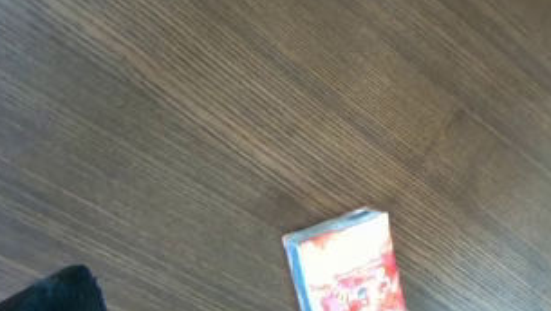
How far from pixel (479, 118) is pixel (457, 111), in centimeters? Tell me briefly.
Pixel (479, 118) lies at a distance from pixel (457, 111) of about 1.7 centimeters.
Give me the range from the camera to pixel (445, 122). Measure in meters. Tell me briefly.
Measured from the camera, pixel (445, 122) is 0.344 meters away.
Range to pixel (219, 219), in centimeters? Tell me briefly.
The camera is separated from pixel (219, 219) by 31.3 centimeters.
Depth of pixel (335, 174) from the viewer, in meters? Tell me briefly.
The camera is separated from pixel (335, 174) by 0.327 meters.
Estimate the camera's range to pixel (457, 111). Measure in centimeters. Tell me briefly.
The distance from the camera to pixel (457, 111) is 34.6 centimeters.
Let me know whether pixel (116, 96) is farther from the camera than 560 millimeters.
No
